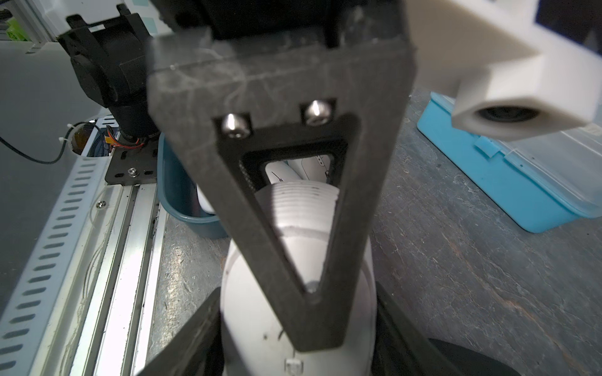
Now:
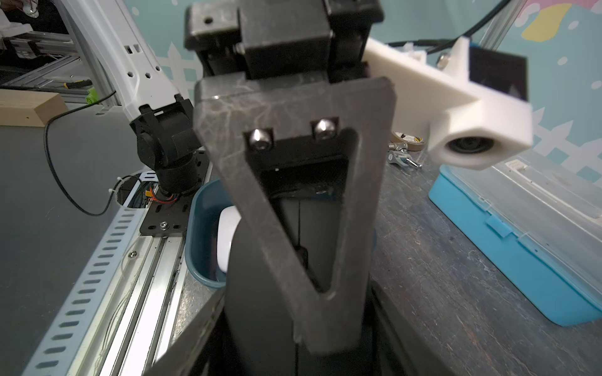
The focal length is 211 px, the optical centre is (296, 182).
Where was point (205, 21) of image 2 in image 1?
out of view
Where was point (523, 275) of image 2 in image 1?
[504, 192]
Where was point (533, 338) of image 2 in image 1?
[508, 245]
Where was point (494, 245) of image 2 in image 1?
[479, 167]
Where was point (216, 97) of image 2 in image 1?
moved
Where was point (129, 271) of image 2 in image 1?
[101, 221]
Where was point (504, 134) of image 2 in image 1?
moved
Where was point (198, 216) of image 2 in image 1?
[170, 160]
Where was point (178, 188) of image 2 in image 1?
[143, 131]
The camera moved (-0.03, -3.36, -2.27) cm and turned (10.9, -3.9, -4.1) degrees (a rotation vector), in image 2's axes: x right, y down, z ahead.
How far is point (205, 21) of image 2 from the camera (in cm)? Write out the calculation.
Same point in image 1: out of view, so can't triangulate
Depth by eye ≈ 6.3 cm
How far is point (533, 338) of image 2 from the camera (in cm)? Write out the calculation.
Same point in image 1: (508, 245)
Lens distortion: small, but non-square pixels can throw off triangulation
Depth by eye ≈ 28.0 cm
